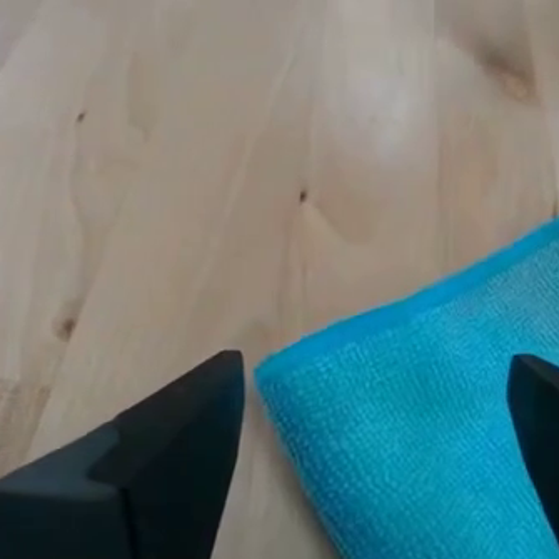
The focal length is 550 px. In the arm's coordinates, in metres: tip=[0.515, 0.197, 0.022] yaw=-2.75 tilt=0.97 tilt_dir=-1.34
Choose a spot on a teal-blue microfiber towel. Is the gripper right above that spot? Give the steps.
Teal-blue microfiber towel: at (384, 389)
Where the gripper would land: (350, 430)
Offset right in the image ~ 0.009 m
Offset up in the image ~ 0.011 m
Image right, in the arm's axes = (cos(yaw), sin(yaw)) = (cos(-2.75), sin(-2.75)) = (-0.924, -0.382)
Image up, in the arm's axes = (-sin(yaw), cos(yaw)) = (0.382, -0.924)
Move = offset right * image right + offset up * image up = 0.009 * (-0.924, -0.382) + 0.011 * (0.382, -0.924) = (-0.004, -0.014) m
Target = tip + move = (0.515, 0.197) + (-0.004, -0.014) = (0.511, 0.183) m
Length of the move = sqrt((-0.004)**2 + (-0.014)**2) = 0.015 m
Lined up (within 0.02 m)? 0.015 < 0.02, so yes
